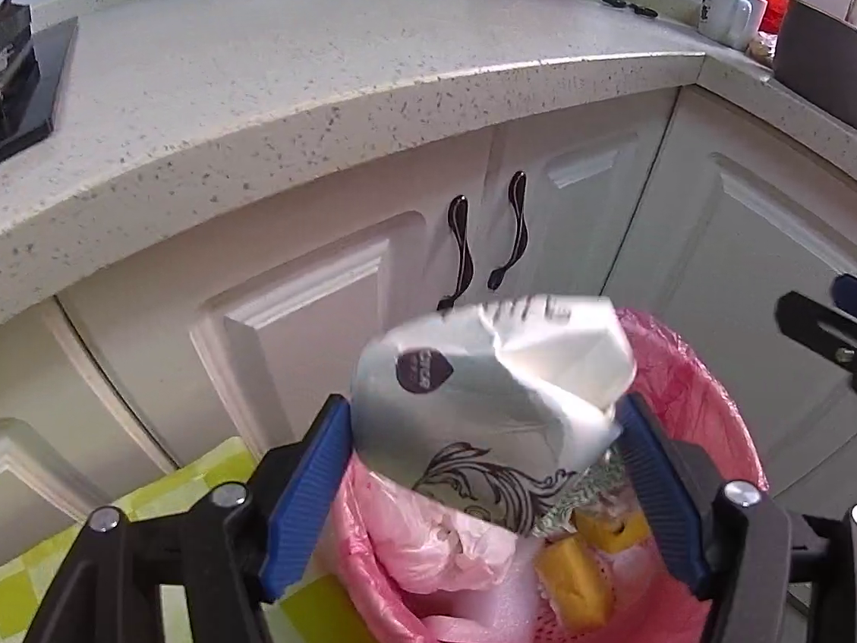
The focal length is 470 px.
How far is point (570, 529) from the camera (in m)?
0.288
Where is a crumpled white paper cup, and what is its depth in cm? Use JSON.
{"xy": [488, 407], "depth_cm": 10.6}
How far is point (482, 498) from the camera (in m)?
0.103
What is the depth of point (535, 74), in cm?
26.3
